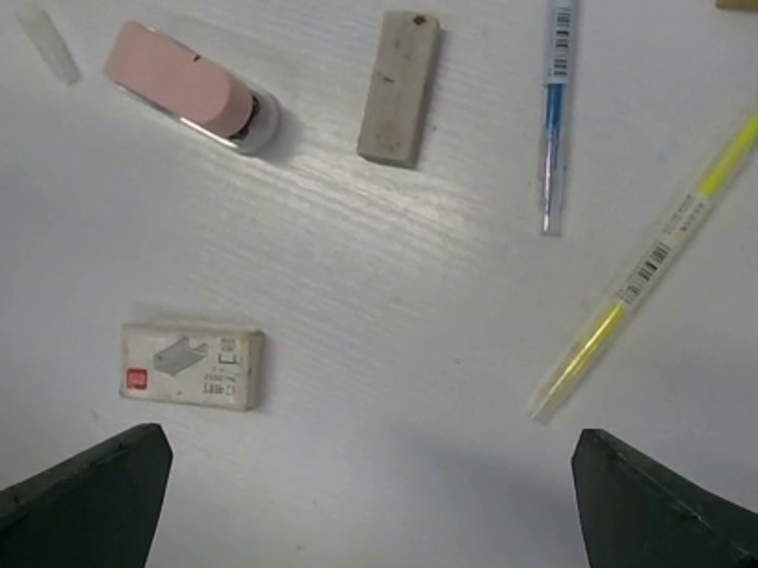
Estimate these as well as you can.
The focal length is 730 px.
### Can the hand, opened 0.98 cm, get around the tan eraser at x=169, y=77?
no

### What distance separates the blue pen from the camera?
approx. 26.0 cm

